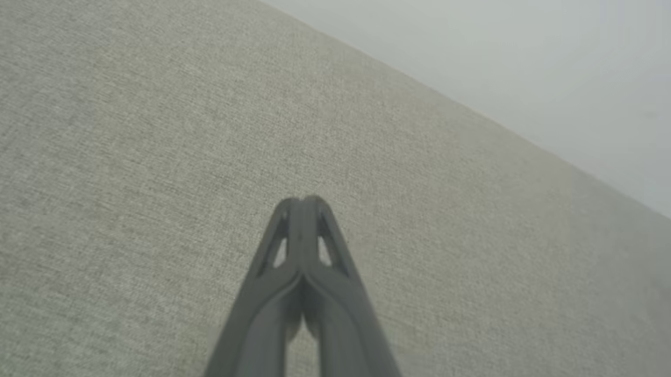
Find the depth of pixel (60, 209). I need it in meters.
0.170 m

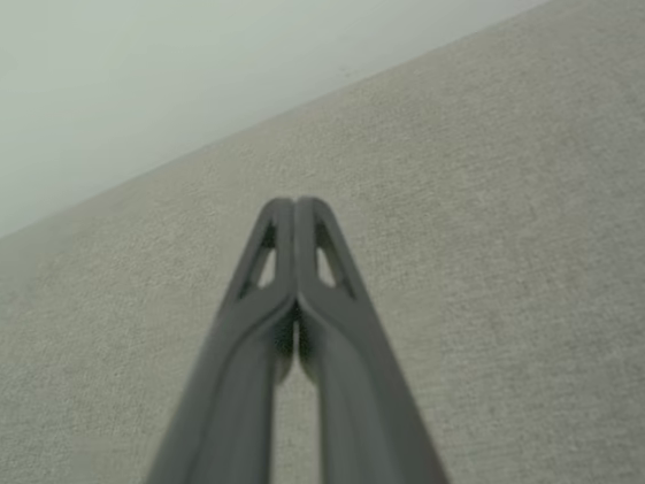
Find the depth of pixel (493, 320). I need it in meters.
0.247 m

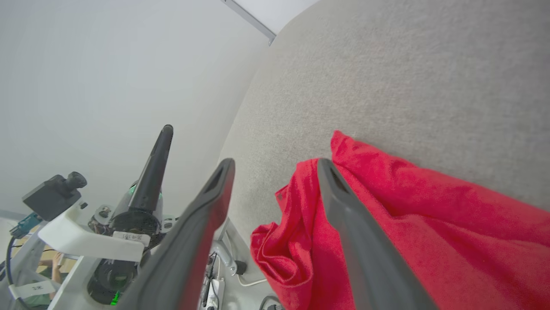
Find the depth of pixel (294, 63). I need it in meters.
0.380 m

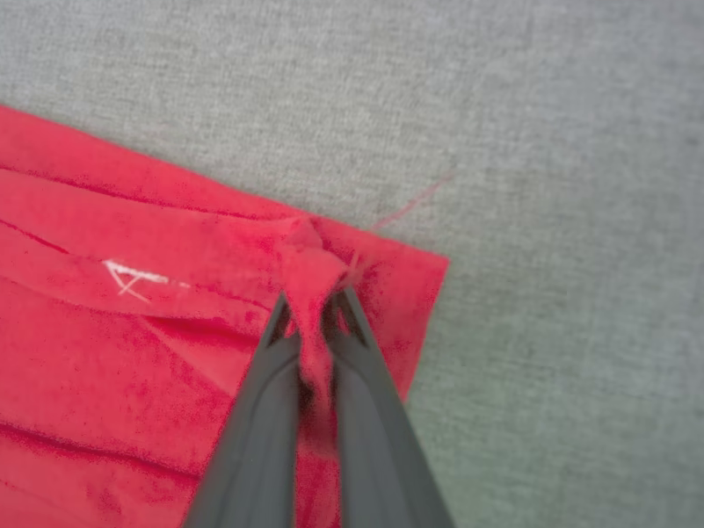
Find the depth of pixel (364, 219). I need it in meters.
0.124 m

